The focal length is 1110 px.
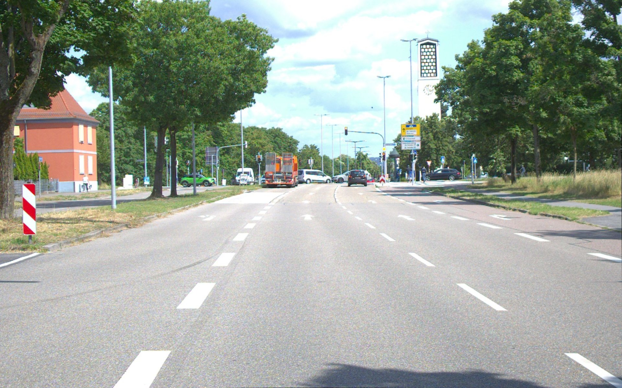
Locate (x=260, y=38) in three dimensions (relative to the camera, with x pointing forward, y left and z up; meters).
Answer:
(60.69, 2.66, 8.23)

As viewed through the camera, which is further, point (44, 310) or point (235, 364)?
point (44, 310)

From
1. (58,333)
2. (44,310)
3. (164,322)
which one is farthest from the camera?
(44,310)

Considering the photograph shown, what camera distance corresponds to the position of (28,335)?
1028 cm

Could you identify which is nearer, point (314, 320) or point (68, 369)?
point (68, 369)

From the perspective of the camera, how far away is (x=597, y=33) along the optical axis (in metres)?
51.1

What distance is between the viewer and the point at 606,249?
2203cm

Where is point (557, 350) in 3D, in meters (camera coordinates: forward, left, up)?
(9.69, -2.17, -1.39)

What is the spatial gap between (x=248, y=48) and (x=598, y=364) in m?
57.6

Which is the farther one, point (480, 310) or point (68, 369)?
point (480, 310)

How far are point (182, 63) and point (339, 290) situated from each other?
43.9 m

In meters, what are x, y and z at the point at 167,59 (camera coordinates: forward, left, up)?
(59.70, 7.58, 7.01)

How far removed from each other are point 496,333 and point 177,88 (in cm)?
4874

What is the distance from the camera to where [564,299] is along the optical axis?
1346 centimetres

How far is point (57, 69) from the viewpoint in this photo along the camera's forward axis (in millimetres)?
31660

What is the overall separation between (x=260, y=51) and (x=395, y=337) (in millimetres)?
52771

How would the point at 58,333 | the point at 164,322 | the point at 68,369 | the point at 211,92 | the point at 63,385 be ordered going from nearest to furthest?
the point at 63,385 < the point at 68,369 < the point at 58,333 < the point at 164,322 < the point at 211,92

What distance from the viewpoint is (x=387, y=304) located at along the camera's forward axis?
42.2 feet

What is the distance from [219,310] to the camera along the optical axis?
1211 cm

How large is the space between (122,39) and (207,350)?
2472 centimetres

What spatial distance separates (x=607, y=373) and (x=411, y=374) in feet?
5.00

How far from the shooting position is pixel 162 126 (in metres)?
59.6

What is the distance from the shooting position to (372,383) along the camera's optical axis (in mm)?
7950
